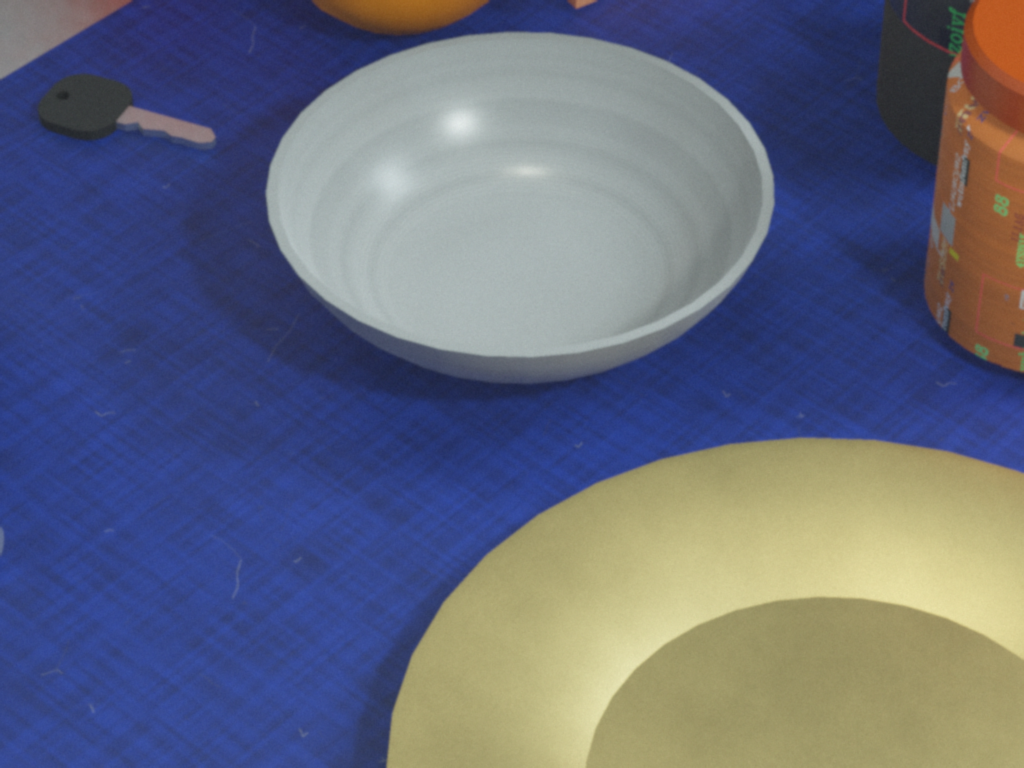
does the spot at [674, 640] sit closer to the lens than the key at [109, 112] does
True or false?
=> true
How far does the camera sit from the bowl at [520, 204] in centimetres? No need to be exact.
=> 86 centimetres
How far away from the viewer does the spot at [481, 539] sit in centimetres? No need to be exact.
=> 77 centimetres
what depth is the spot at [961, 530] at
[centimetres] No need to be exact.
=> 76 centimetres
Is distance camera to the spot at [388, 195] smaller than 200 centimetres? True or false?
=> true
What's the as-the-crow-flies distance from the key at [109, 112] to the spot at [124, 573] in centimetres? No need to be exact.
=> 18 centimetres
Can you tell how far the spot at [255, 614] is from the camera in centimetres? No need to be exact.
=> 76 centimetres
